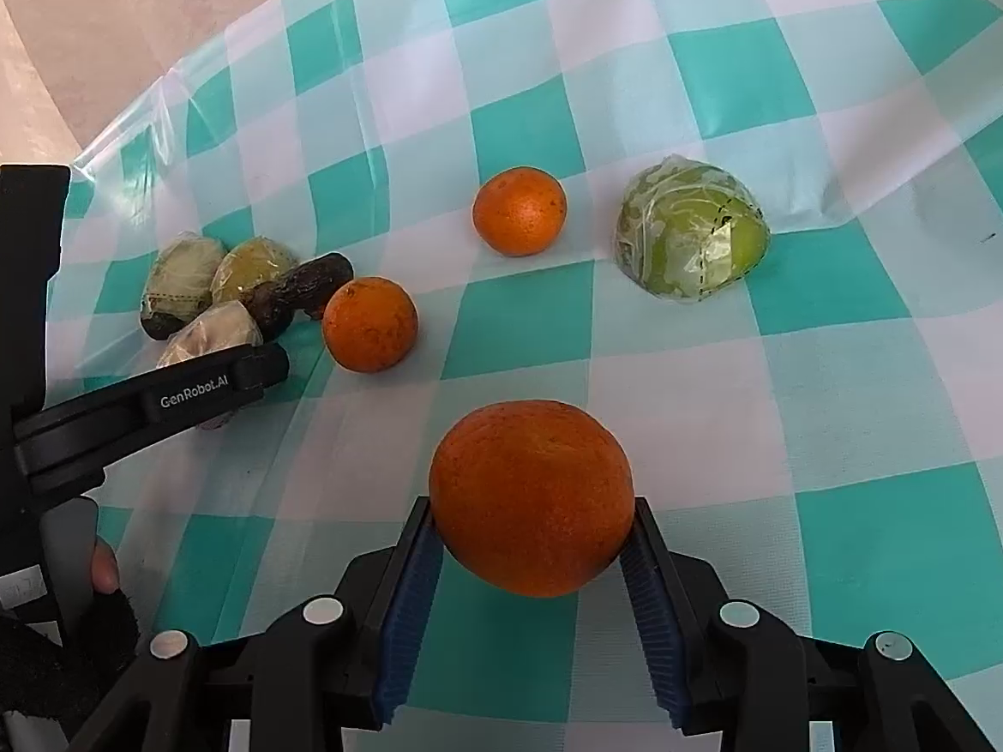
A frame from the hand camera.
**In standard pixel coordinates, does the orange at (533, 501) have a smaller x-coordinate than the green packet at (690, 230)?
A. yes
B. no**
A

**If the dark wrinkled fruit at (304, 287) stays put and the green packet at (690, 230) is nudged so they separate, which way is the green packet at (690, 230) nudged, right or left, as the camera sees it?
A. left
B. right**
B

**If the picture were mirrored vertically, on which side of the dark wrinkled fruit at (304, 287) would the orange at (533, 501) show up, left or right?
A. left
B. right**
B

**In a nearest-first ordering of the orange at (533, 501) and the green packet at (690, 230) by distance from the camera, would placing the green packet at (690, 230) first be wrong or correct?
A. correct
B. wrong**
B

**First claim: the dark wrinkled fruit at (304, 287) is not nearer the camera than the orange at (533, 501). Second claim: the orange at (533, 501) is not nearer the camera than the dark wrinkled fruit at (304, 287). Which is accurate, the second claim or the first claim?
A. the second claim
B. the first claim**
B

